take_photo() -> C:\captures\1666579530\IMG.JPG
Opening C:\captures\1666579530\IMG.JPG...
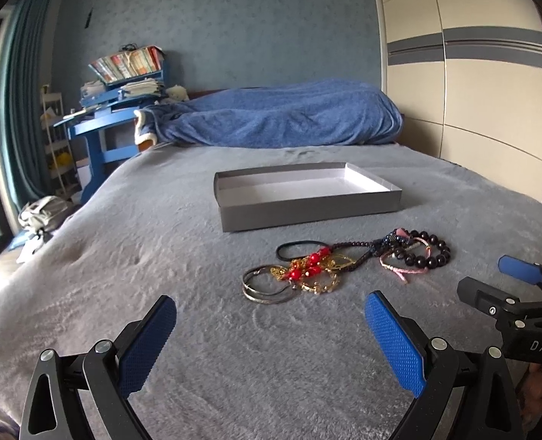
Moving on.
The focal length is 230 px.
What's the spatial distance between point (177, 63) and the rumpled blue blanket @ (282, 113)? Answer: ~1.165 m.
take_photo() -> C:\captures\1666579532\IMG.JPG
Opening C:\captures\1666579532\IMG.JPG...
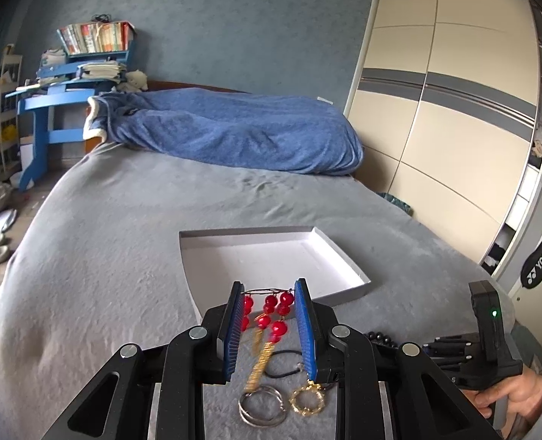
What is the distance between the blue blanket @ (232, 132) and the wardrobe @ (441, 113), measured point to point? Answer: ~1.350 m.
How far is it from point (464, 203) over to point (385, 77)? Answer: ~1.244 m.
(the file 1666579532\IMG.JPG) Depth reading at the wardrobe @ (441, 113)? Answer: ~1.130 m.
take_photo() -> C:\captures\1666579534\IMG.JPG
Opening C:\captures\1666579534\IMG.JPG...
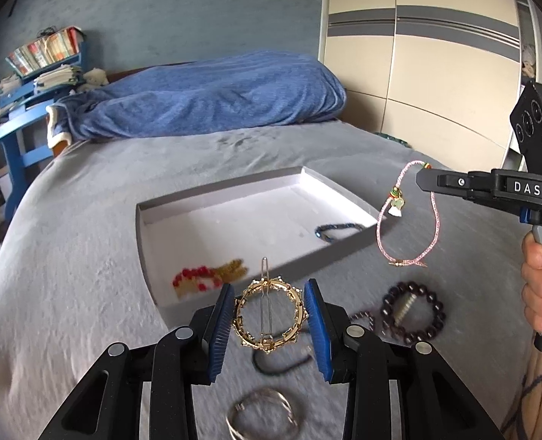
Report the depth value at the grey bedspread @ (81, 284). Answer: ~0.202 m.
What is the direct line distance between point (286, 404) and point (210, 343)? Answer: ~0.114 m.
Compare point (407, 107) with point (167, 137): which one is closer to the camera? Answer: Point (167, 137).
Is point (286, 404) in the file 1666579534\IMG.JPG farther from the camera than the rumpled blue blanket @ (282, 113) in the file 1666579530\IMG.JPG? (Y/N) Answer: N.
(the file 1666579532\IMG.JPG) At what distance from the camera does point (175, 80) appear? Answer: ~1.394 m.
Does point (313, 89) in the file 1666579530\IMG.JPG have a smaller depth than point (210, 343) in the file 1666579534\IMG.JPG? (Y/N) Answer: N.
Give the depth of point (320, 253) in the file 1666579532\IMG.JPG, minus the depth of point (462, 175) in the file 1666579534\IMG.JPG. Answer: 0.354 m.
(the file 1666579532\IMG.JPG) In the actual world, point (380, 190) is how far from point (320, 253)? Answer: ~1.464 m.
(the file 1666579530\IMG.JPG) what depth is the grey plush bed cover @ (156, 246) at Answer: ~0.277 m.
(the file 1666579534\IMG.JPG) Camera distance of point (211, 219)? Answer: ~0.322 m.
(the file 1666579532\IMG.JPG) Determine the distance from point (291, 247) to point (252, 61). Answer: ~1.674 m.
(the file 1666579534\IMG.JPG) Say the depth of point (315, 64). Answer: ~0.999 m.
